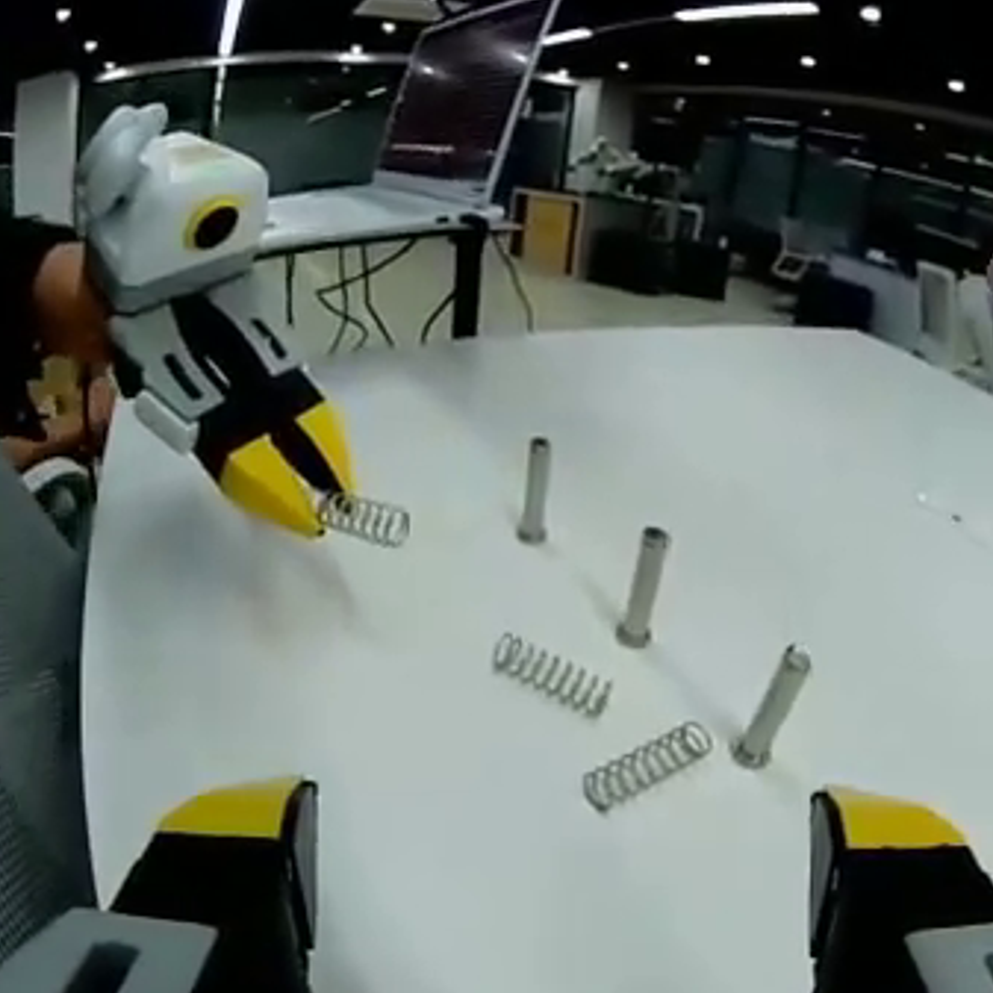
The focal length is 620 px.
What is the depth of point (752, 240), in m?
4.73
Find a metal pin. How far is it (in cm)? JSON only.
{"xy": [752, 746], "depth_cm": 22.7}
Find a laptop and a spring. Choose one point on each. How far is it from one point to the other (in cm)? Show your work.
Laptop: pixel (472, 63), depth ~ 53.9 cm
Spring: pixel (537, 667), depth ~ 26.7 cm
Difference across the image ~ 56.9 cm
Depth difference = 53.9 - 26.7 = 27.2 cm
Straight-line distance = sqrt(difference across the image**2 + depth difference**2) = sqrt(56.9**2 + 27.2**2) = 63.1 cm
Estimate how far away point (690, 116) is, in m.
4.69
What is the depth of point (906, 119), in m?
3.68
